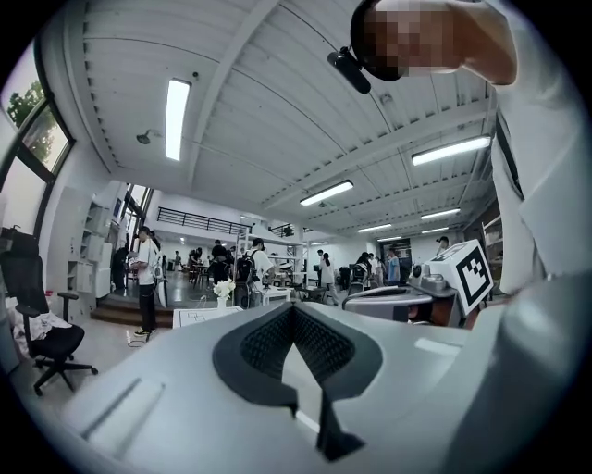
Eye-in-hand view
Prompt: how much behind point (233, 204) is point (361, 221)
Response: Around 1.21 meters

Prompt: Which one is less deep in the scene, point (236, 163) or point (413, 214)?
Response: Point (236, 163)

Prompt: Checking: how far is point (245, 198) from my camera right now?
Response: Around 3.57 meters

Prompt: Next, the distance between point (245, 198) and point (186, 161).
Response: Around 1.75 meters

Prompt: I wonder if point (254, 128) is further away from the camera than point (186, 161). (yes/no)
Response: No

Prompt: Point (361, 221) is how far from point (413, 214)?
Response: Around 1.93 meters

